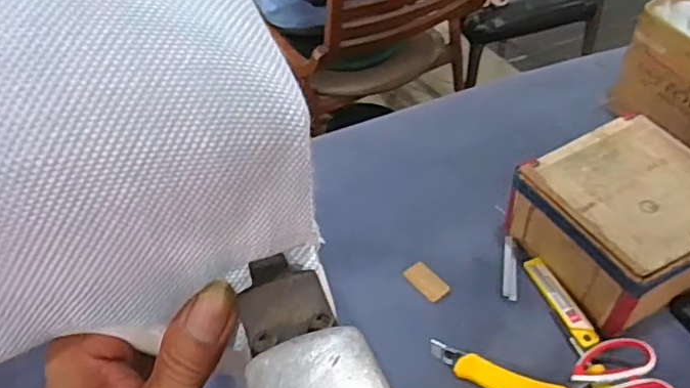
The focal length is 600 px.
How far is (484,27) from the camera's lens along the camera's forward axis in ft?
5.990

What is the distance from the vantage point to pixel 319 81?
1623mm

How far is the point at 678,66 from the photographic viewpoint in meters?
0.907

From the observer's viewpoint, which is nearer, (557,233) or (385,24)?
(557,233)

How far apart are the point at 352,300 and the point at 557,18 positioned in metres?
1.404

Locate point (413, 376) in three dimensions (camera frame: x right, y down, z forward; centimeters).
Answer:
(8.4, 22.9, 77.0)

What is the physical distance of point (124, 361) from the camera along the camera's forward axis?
0.778ft

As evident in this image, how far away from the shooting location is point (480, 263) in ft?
2.812

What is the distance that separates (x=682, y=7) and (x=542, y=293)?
0.517m

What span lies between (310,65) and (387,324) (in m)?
0.824

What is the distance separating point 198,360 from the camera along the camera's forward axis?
223 millimetres

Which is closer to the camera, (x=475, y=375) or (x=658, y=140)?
(x=475, y=375)

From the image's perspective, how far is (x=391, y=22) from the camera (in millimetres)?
1489

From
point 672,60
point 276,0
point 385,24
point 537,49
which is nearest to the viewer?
point 672,60

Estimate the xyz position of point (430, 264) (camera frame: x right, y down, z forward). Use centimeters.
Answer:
(12.1, 10.0, 86.9)

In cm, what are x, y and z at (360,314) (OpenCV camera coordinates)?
(2.0, 16.5, 83.1)

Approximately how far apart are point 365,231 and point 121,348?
0.692 metres

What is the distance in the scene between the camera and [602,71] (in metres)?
1.155

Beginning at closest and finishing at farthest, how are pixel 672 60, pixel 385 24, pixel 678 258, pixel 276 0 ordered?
pixel 678 258 → pixel 672 60 → pixel 385 24 → pixel 276 0

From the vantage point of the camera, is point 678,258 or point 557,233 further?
point 557,233

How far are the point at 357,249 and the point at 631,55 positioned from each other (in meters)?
0.542

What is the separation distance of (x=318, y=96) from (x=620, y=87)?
2.713ft

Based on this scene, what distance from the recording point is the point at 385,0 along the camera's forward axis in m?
1.420
